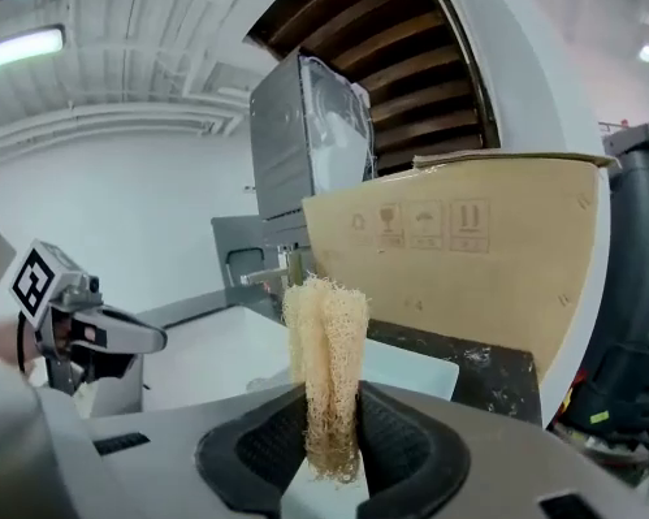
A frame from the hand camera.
What's the camera's distance to the spot at pixel (405,135) in millimeters? Digits only.
=> 1702
Which is the closer of the two, the spot at pixel (308,418) or the spot at pixel (461,297)?
=> spot at pixel (308,418)
How far is the spot at pixel (458,336) from where the picture was taken in millimeters? Digits only.
=> 267
Straight-line distance, the spot at pixel (416,185) to the spot at pixel (461,297) in millimeters? Digits only.
=> 176
Is the spot at pixel (416,185) set back farther from the camera than the spot at pixel (347,432)? True or false?
=> true
What depth would a depth sensor at the camera report for the spot at pixel (186,255) in millimeters? Digits only.
=> 2011
